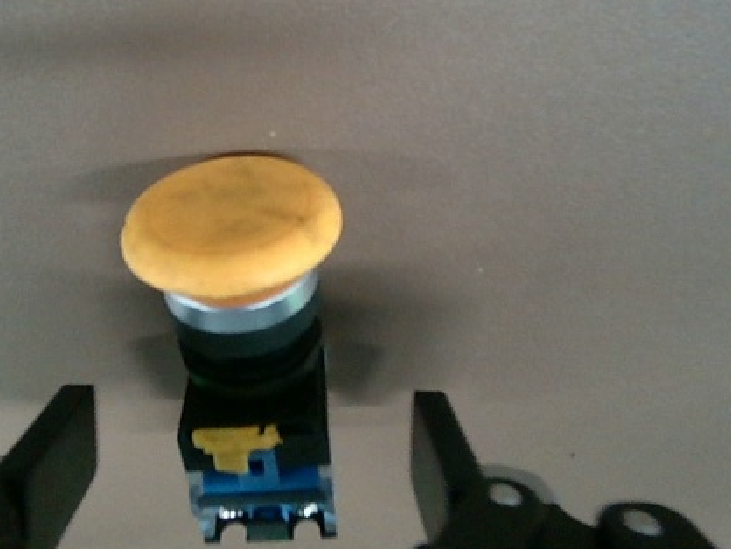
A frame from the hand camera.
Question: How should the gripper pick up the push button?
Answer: Close gently around its dark body.

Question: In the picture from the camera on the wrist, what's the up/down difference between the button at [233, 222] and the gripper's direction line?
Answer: In the wrist camera image, the vertical offset of the button at [233, 222] from the gripper's pointing line is 6.0 cm up.

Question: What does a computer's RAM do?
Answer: Temporarily holds data in use.

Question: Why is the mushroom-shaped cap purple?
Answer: It isn't purple; it's yellow-orange.

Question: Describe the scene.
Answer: A push button with a wide, rounded cap lies on a plain, pale surface. Below the cap are a silvery ring and a dark body with a blue section at the end. Black gripper fingers reach in from the lower left and lower right.

